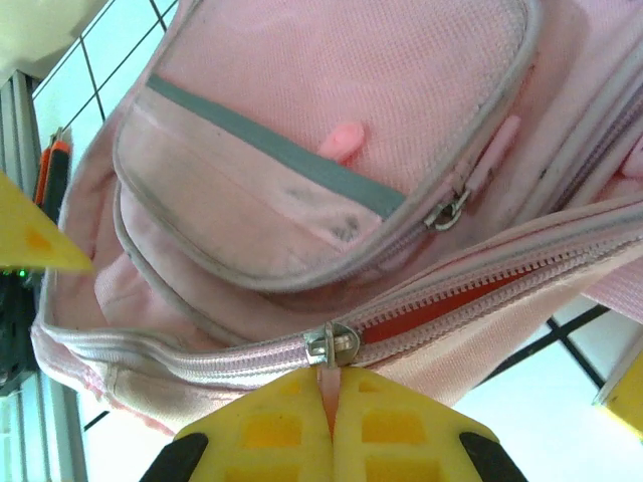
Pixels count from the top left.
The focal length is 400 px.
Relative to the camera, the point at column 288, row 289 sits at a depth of 0.133 m.
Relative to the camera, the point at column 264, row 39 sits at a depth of 0.185 m.
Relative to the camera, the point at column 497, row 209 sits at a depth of 0.120 m.
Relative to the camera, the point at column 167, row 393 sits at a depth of 0.121 m.
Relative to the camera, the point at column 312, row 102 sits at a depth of 0.158 m.
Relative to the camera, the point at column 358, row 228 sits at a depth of 0.127 m.
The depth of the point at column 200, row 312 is 0.145 m.
